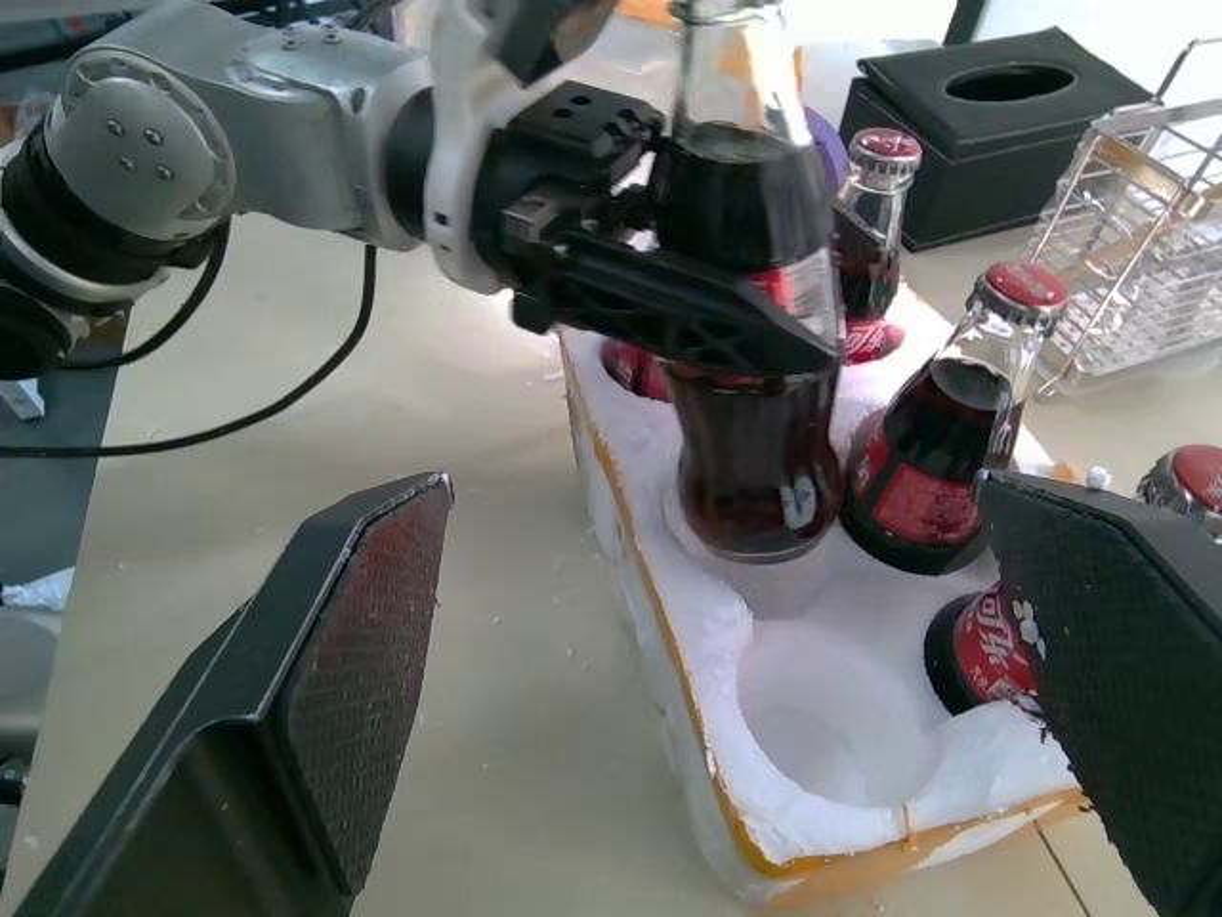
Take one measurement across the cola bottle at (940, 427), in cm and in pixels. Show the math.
Real size ≈ 11.9 cm
Endpoints: (896, 565), (993, 265)
Size in the image = sqrt((993 - 896)^2 + (565 - 265)^2) = 315 px
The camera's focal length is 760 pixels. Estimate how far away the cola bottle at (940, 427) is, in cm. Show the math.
Depth = focal length * real size / size in the image = 760 * 11.9 / 315 = 28.7 cm
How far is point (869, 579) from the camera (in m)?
0.30
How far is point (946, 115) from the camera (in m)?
0.53
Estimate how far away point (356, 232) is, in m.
0.24
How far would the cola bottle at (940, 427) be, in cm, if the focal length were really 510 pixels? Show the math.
Depth = focal length * real size / size in the image = 510 * 11.9 / 315 = 19.3 cm
